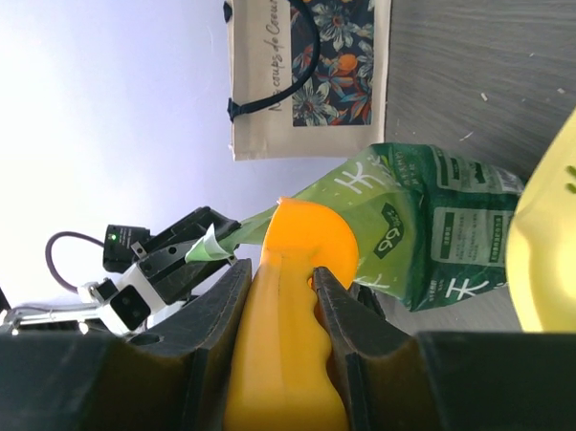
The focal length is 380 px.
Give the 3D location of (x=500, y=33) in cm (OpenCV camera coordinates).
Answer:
(20.0, -17.1, 35.0)

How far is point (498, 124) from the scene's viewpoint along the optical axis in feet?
1.18

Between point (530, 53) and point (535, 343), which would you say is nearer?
point (535, 343)

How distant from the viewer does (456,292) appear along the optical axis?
0.32 m

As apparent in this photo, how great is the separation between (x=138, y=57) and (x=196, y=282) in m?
0.58

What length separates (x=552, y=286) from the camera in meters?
0.18

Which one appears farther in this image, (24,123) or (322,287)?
(24,123)

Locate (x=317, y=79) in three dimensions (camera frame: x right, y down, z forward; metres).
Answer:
(0.048, -0.221, 0.612)

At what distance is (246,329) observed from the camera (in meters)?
0.09

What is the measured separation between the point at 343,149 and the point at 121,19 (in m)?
0.51

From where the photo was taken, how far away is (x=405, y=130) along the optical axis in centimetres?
56.4

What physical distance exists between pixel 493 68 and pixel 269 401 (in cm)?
40.0

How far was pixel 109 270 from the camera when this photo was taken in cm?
45.8

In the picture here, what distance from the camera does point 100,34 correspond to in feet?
2.43

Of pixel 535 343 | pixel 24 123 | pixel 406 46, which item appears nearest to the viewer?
pixel 535 343

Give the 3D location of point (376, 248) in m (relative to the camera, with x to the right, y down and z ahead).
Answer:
(0.068, 0.026, 0.288)

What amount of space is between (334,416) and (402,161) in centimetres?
28.0

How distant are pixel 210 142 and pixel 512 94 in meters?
0.67

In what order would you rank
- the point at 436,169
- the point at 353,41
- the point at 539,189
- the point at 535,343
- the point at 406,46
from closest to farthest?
the point at 535,343
the point at 539,189
the point at 436,169
the point at 406,46
the point at 353,41

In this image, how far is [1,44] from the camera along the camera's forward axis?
726mm

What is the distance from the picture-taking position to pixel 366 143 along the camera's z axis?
0.65 m

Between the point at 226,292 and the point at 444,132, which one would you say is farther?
the point at 444,132

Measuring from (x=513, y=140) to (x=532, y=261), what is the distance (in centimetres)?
19.7
